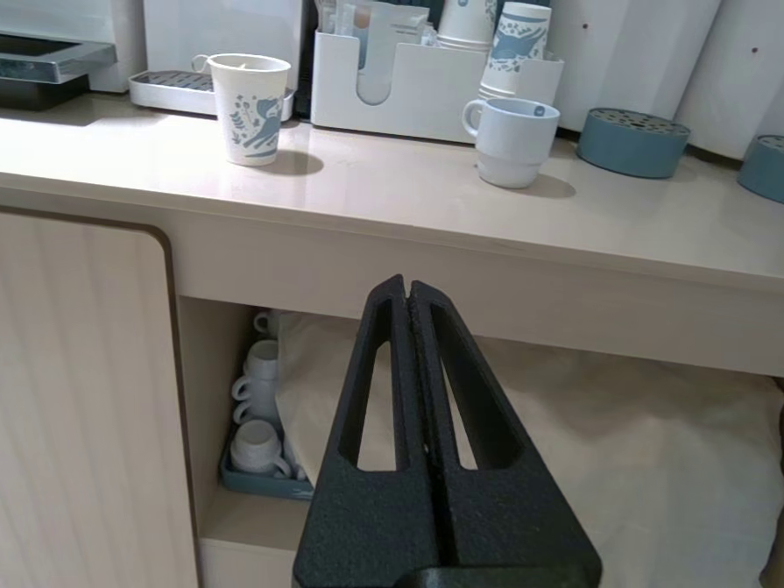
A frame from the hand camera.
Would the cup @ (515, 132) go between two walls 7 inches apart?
yes

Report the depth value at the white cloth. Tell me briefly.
The z-distance from the camera to the white cloth is 29 inches.

